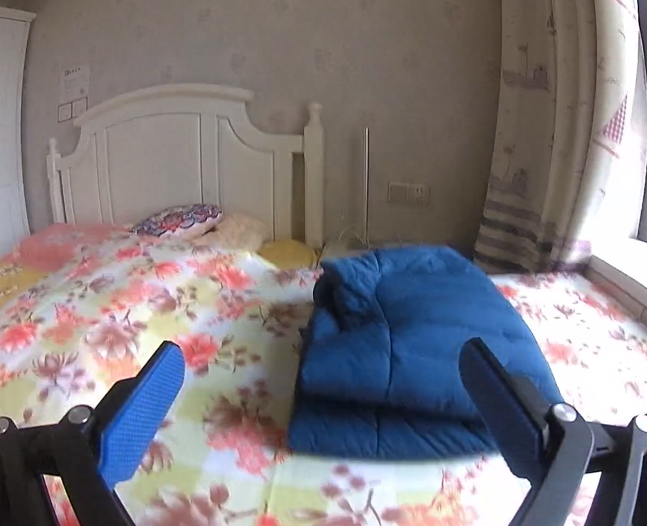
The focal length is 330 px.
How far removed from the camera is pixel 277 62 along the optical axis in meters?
1.165

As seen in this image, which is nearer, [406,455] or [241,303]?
[406,455]

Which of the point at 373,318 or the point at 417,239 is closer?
the point at 373,318

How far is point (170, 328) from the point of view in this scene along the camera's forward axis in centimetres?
43.2

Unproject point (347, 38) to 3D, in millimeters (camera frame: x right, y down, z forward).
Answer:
(96, -889, 1107)

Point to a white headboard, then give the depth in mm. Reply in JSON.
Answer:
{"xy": [172, 164], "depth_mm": 1301}

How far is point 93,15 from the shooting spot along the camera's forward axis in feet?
3.603

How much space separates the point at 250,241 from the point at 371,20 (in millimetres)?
1004

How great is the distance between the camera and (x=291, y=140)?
4.036ft

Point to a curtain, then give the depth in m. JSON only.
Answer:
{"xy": [556, 109], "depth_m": 0.678}

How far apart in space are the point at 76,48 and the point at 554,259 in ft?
7.552

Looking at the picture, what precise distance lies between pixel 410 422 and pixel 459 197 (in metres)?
1.204

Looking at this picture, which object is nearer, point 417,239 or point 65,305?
point 65,305

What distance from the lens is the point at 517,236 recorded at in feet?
3.162

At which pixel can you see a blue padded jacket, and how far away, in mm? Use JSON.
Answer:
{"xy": [410, 326], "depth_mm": 278}

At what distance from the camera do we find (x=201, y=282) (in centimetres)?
55.3

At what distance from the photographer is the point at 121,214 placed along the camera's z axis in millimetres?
1406

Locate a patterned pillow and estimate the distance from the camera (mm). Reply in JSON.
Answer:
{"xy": [177, 220], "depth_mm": 1068}

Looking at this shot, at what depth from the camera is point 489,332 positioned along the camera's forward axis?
0.280 meters

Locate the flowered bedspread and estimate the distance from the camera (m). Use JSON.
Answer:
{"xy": [107, 326], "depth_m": 0.374}

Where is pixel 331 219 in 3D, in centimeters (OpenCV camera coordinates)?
(3.2, -17.5, 135.4)

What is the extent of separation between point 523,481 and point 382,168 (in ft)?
3.951
